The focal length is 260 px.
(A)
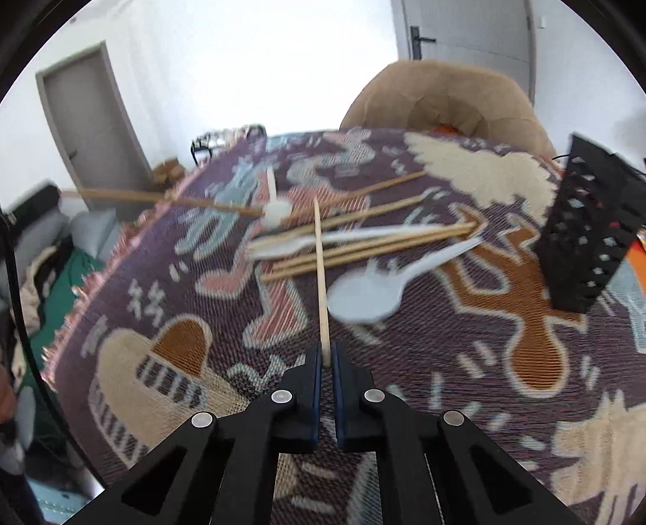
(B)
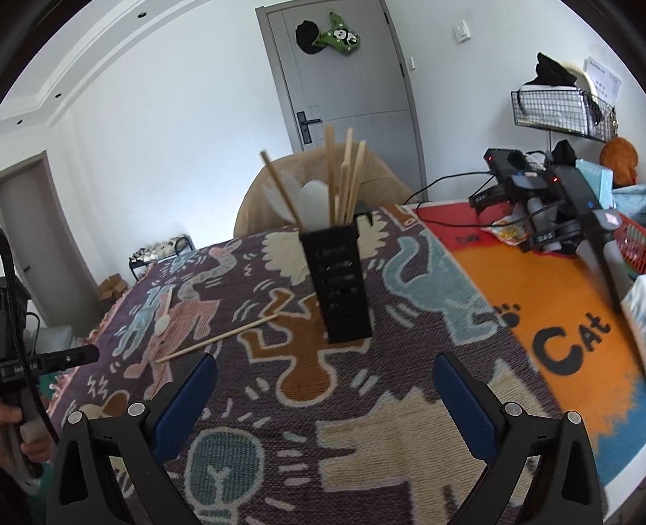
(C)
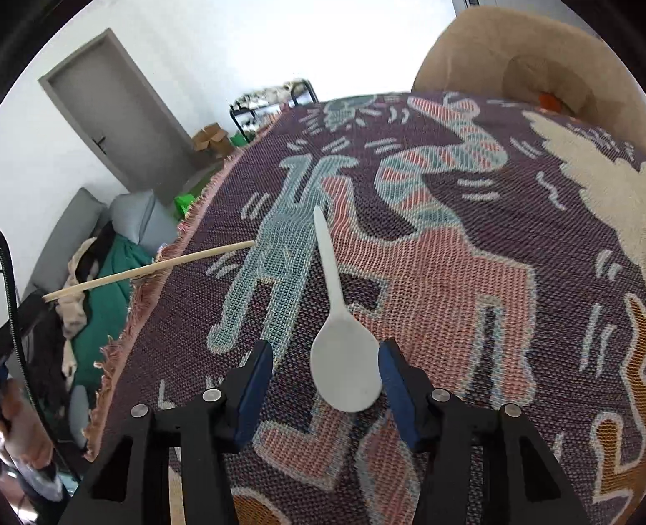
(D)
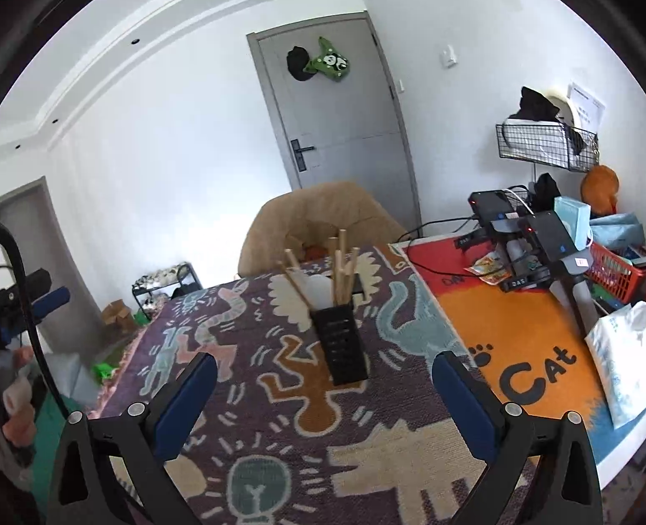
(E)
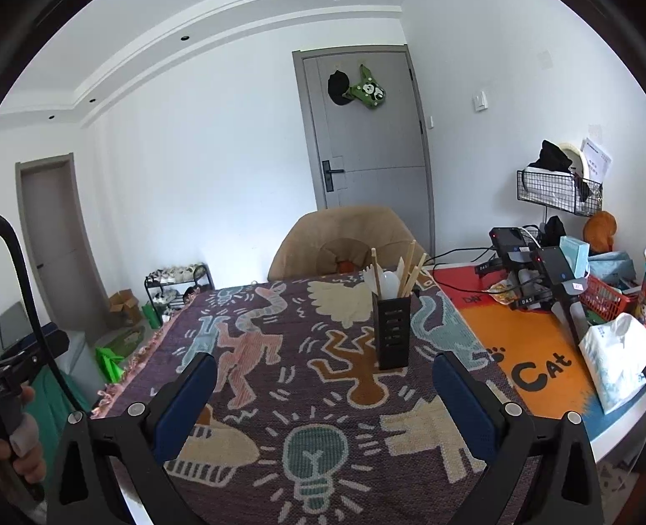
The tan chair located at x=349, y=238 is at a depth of 907 millimetres.
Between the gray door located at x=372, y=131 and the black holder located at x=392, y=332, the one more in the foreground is the black holder.
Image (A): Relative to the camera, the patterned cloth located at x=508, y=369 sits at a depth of 120 millimetres.
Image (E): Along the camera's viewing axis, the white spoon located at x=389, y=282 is 322 millimetres out.
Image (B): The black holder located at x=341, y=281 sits 222 millimetres from the camera.
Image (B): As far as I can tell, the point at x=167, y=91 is 1348 millimetres from the camera.
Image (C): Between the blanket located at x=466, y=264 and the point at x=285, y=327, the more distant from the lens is the point at x=285, y=327.
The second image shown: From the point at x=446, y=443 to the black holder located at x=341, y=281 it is 159 millimetres.
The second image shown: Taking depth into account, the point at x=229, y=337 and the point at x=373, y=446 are 221 millimetres apart.
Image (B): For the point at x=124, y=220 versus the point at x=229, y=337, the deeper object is the point at x=124, y=220.
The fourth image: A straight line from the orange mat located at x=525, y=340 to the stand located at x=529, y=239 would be 148 millimetres long.
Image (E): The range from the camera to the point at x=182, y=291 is 2020 millimetres.
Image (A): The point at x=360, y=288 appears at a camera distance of 187 millimetres.
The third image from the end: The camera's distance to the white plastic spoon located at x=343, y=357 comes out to 133 millimetres.
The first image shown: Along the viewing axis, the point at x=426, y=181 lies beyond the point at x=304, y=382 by 198 millimetres.
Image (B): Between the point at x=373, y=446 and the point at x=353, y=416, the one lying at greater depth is the point at x=353, y=416.
